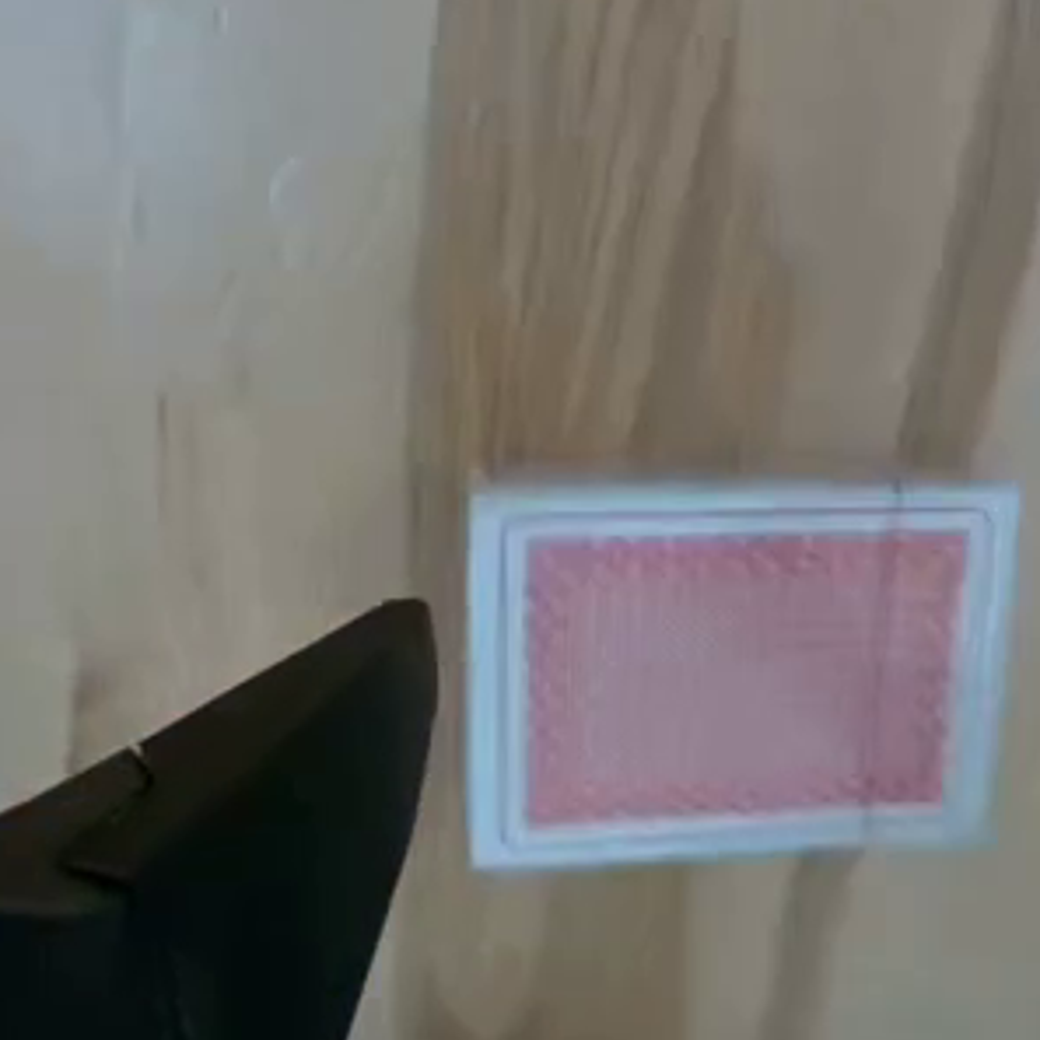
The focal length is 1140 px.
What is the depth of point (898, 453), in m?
0.21
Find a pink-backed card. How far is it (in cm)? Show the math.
Position in the image: (740, 674)
Opposite edges: (744, 484), (744, 856)
Apparent span = 856 − 484 = 372 px
True span ≈ 6.9 cm
Distance from the camera = focal length × true span ÷ apparent span = 1140 × 6.9 ÷ 372 = 21.1 cm
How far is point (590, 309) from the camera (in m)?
0.19
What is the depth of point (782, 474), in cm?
20.6
